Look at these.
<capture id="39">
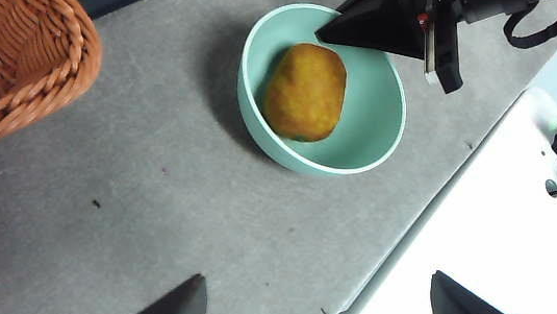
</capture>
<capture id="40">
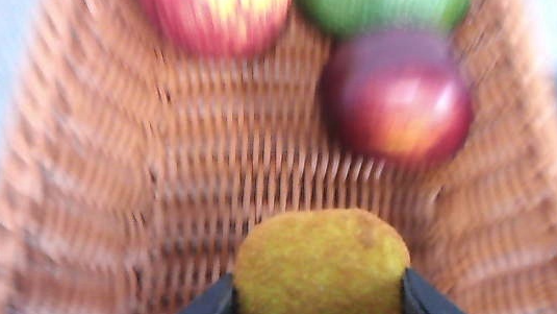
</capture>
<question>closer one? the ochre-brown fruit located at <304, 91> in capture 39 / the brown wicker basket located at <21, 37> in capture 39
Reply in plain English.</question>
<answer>Closer: the brown wicker basket</answer>
